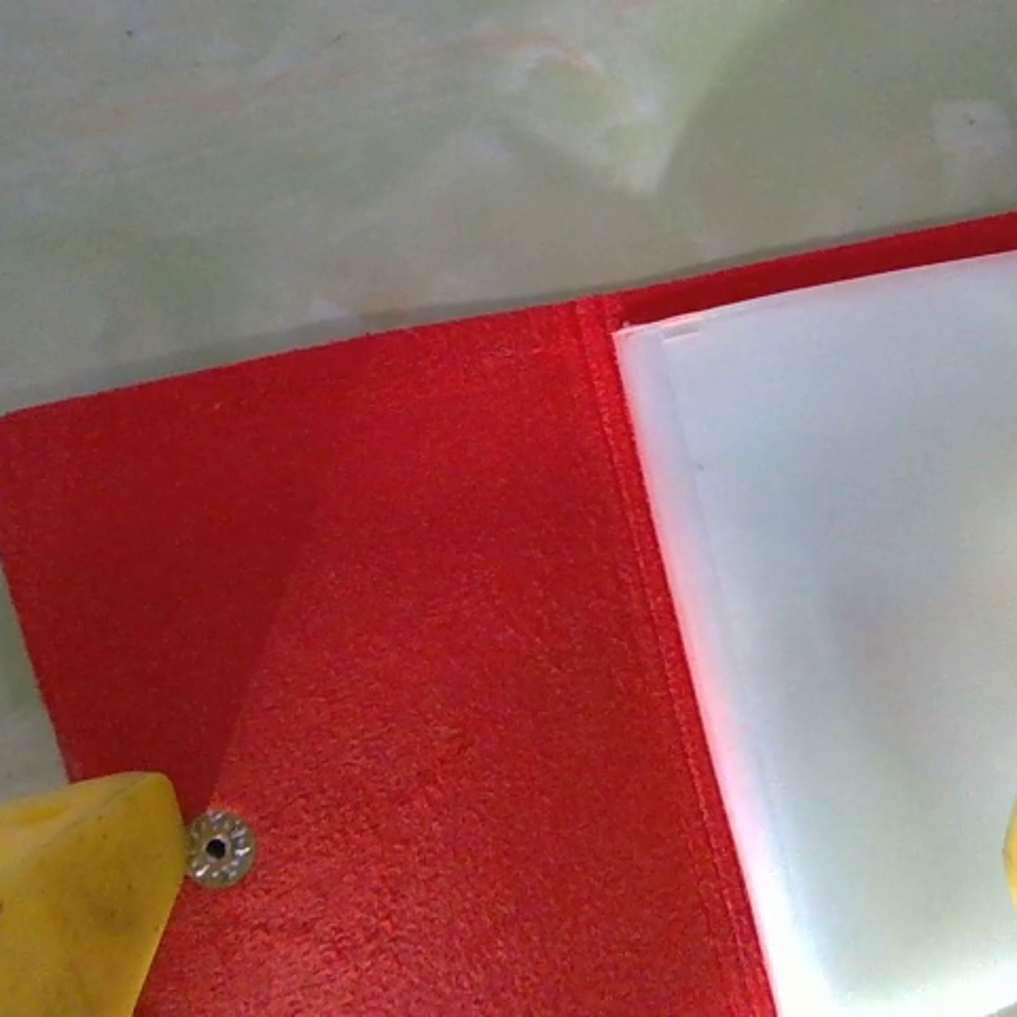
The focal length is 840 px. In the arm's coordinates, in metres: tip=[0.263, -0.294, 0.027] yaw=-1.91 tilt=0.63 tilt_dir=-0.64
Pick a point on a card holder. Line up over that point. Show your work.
Card holder: pixel (435, 636)
Where the gripper would land: (573, 747)
Offset right in the picture ≈ -0.018 m
Offset up in the picture ≈ 0.014 m
Picture right, in the arm's axes = (cos(yaw), sin(yaw)) = (cos(-1.91), sin(-1.91)) = (-0.333, -0.943)
Picture up, in the arm's axes = (-sin(yaw), cos(yaw)) = (0.943, -0.333)
Move = offset right × picture right + offset up × picture up = -0.018 × (-0.333, -0.943) + 0.014 × (0.943, -0.333) = (0.019, 0.012) m
New position = tip + move = (0.263, -0.294) + (0.019, 0.012) = (0.282, -0.282) m
Length of the move = √(0.019² + 0.012²) = 0.022 m
Lined up before moving (within 0.02 m)? 0.022 ≥ 0.02, so no
